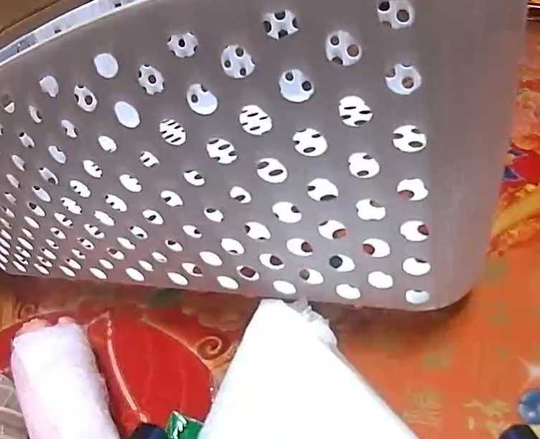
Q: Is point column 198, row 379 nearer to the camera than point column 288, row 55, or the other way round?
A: point column 288, row 55
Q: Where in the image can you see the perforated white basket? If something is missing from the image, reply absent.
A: column 224, row 157
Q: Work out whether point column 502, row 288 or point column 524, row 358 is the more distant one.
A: point column 502, row 288
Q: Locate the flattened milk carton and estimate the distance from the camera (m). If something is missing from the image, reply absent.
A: absent
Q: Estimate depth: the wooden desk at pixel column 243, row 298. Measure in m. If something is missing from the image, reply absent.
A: absent
